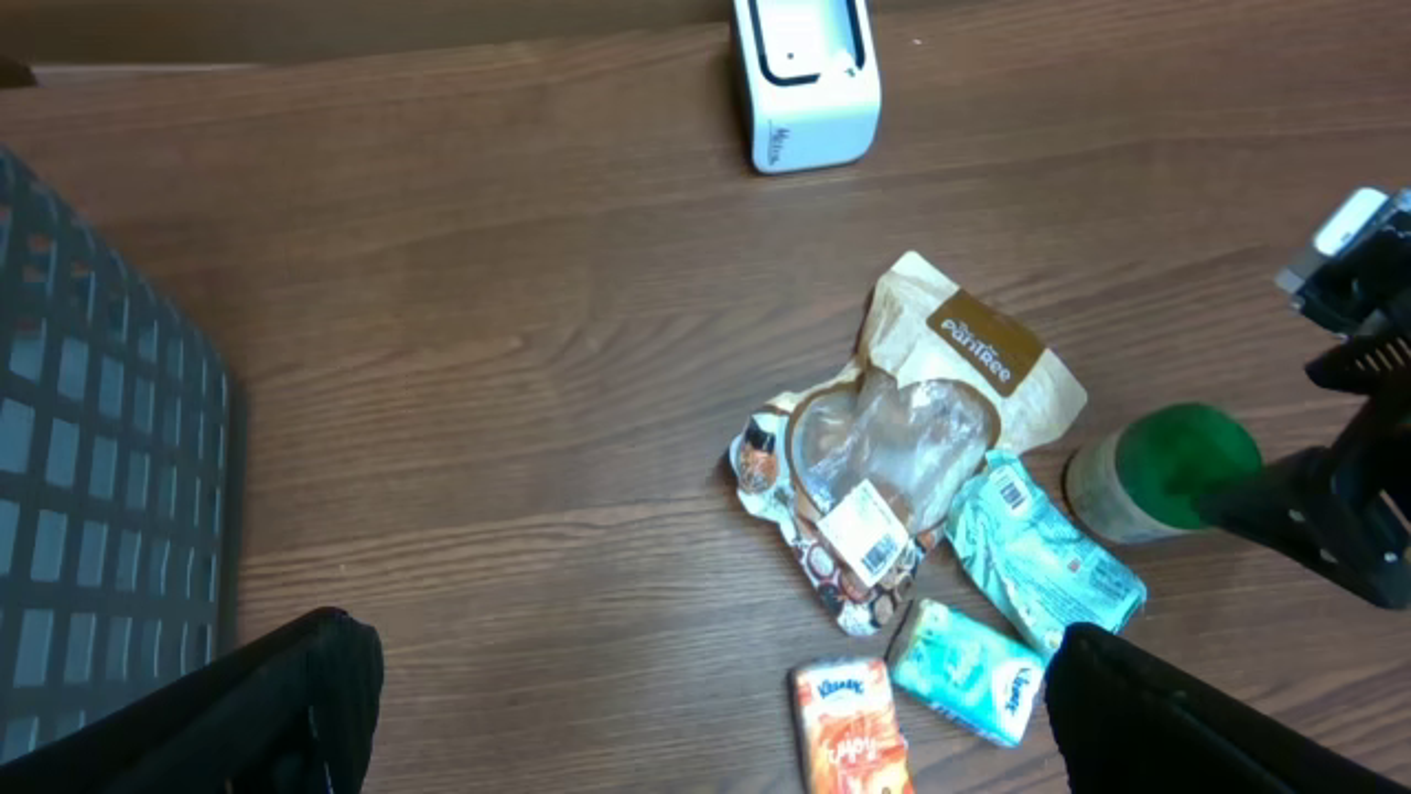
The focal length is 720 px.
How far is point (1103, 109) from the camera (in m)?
0.555
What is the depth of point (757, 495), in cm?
41.0
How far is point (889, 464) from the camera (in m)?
0.423
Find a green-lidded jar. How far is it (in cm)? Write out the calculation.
Location: (1138, 477)
Edge pixels: (1136, 423), (1192, 531)
Size in the image = sqrt((1192 - 1136)**2 + (531 - 423)**2) = 122 px
Real size ~ 6.1 cm
Distance from the camera = focal length * real size / size in the image = 720 * 6.1 / 122 = 36.0 cm
